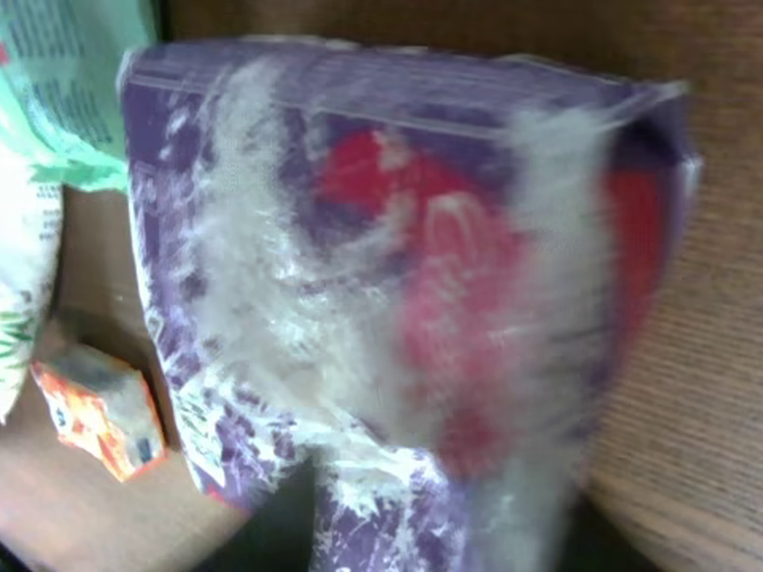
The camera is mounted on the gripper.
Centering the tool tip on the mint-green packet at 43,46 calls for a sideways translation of 4.4in left.
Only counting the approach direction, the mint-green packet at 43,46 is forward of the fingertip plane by 3.7in.
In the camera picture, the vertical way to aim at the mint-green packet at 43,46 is up.
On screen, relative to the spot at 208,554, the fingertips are higher.
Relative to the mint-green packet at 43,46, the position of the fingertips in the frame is lower.
